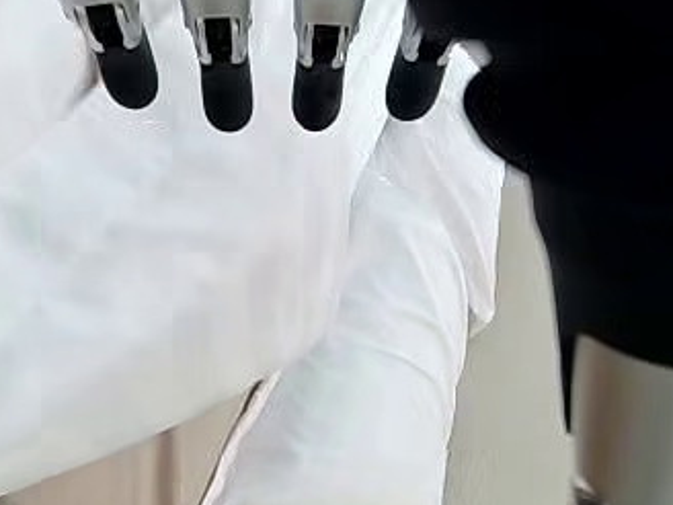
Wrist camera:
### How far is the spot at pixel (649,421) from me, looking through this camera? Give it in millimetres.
Approximately 68 mm.

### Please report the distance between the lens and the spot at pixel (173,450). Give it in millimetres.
Approximately 460 mm.

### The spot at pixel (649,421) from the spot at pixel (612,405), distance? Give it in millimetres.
Approximately 4 mm.

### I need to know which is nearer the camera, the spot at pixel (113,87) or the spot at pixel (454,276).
The spot at pixel (113,87).

